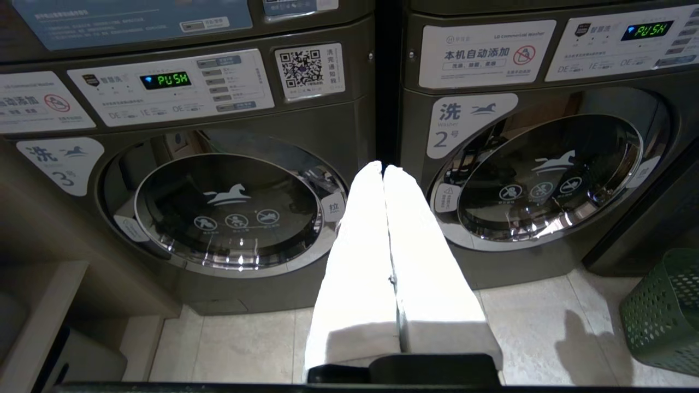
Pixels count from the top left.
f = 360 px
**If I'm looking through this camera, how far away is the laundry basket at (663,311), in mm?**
963 millimetres

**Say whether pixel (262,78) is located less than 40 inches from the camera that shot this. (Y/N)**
Y

